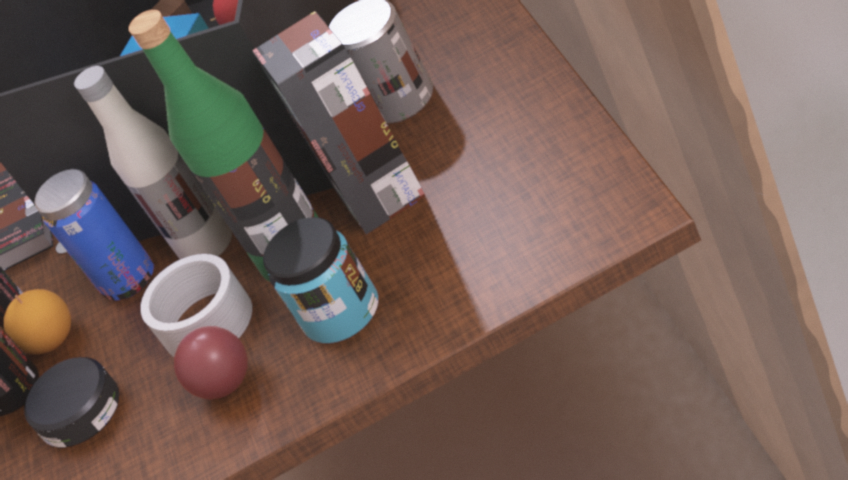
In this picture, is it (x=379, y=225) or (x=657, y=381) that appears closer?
(x=379, y=225)

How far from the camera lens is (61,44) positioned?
5.695 feet

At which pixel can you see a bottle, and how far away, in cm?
[155,171], 149.2 cm

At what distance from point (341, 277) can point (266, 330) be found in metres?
0.13

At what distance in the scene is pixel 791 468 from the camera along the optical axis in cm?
202.8

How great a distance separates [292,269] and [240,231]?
0.12m

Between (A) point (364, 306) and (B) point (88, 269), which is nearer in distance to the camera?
(A) point (364, 306)

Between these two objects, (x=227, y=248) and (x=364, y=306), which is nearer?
(x=364, y=306)

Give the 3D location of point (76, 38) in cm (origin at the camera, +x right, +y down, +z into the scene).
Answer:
(-39.0, -22.6, 177.3)

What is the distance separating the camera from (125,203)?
63.06 inches

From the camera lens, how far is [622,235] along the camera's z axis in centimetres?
138.3

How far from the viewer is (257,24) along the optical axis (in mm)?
1477

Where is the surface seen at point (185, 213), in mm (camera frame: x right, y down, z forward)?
(-231, -26, 1531)

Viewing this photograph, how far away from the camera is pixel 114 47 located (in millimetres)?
1859

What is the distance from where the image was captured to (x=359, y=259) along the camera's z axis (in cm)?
149.2

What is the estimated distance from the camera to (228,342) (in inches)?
55.26

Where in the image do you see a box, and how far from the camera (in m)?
(339,121), 1.428 m

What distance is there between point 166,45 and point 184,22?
1.263ft

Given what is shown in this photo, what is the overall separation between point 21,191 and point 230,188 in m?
0.42
